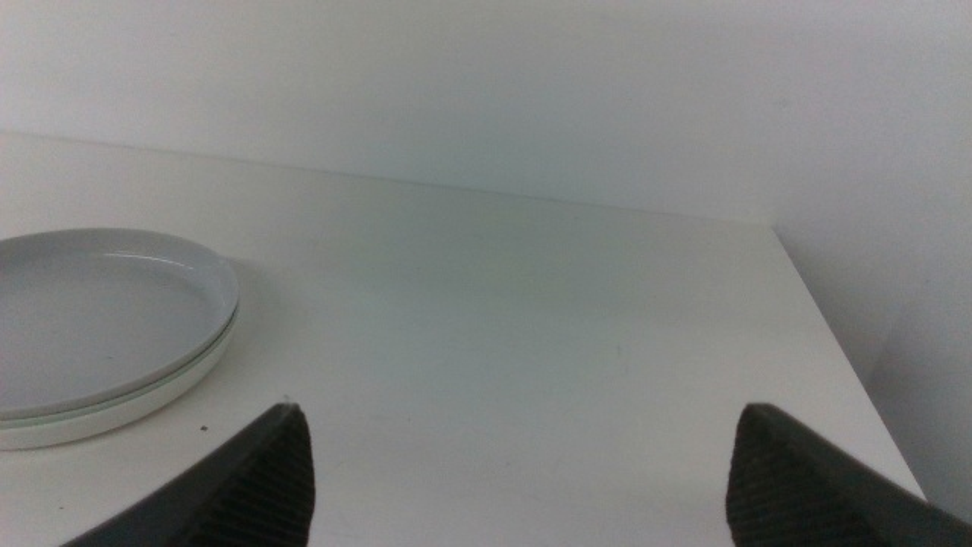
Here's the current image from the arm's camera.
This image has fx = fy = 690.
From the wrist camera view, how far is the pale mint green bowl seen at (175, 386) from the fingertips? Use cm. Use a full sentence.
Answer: The pale mint green bowl seen at (175, 386) lies roughly 28.9 centimeters from the fingertips.
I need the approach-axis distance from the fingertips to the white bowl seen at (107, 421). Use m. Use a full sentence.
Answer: The remaining forward travel before the fingers are even with the white bowl seen at (107, 421) is 0.184 meters.
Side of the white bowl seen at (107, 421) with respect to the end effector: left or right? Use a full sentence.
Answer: To bring the tool in line with the white bowl seen at (107, 421), nudge it left.
